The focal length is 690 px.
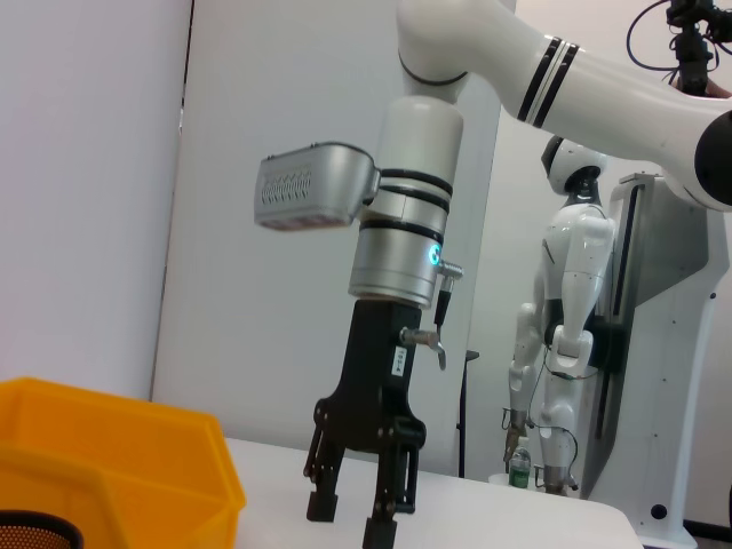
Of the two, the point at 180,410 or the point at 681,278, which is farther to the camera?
the point at 681,278

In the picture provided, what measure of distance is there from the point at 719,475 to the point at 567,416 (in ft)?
4.006

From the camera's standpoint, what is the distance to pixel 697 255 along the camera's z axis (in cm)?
192.1

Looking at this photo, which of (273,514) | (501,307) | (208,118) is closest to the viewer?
(273,514)

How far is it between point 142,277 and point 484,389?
2.061 m

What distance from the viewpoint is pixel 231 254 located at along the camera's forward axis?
0.885 meters

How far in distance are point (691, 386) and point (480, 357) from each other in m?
0.880

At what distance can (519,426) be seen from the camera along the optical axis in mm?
2396

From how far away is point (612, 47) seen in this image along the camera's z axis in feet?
8.960

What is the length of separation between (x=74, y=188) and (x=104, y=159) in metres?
0.060

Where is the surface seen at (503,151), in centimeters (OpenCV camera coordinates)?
(56.0, -48.6, 269.3)

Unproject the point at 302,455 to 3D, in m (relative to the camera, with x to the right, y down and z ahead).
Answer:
(-0.068, 0.217, 0.848)

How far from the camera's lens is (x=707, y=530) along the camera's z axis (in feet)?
8.742

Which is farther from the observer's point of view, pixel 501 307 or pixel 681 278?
pixel 501 307

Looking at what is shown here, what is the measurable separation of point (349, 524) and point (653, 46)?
2599mm

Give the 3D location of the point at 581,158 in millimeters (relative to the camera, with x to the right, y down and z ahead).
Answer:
(656, -350, 2061)

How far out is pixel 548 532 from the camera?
0.707 meters

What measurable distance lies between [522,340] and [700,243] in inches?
25.97

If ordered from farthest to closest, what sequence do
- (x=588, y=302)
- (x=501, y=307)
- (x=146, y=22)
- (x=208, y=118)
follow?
(x=501, y=307) → (x=588, y=302) → (x=208, y=118) → (x=146, y=22)

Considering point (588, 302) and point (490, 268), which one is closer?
point (588, 302)

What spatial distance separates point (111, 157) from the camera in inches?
28.93

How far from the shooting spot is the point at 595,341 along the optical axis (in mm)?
1971

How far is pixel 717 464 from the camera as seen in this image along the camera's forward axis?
2665 mm
